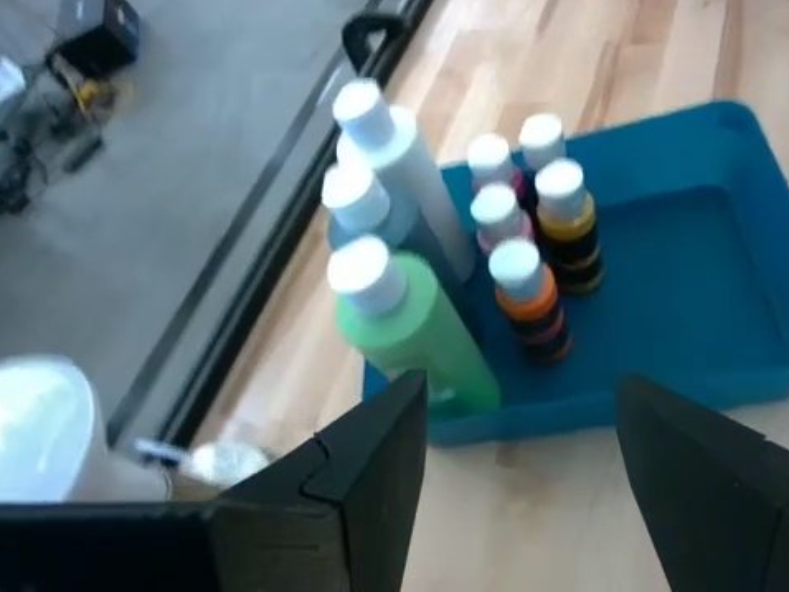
how far ahead along the gripper direction is the tray at x=774, y=320
Along the tool axis, the tray at x=774, y=320 sits beyond the tool tip by 0.205 m.
Horizontally speaking, is the tray at x=774, y=320 right of the tool tip? Return a boolean.
True
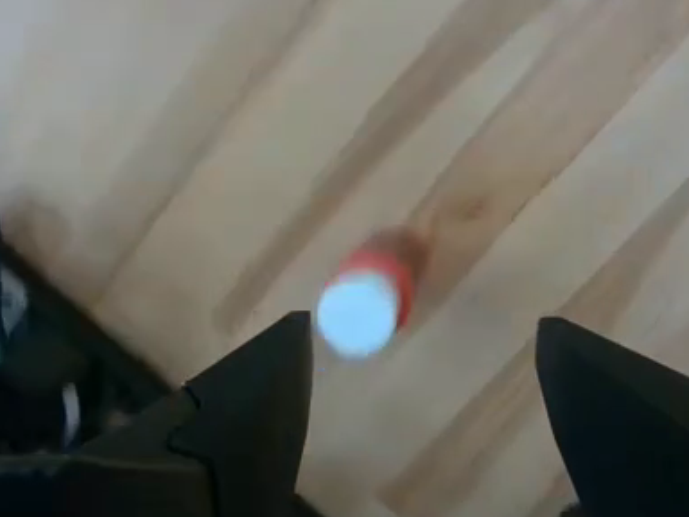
how far ahead along the gripper direction is the red bottle at x=368, y=298
Along the tool axis, the red bottle at x=368, y=298 sits beyond the tool tip by 0.079 m.
Horizontally speaking, is the red bottle at x=368, y=298 right of the tool tip? Return a boolean.
False
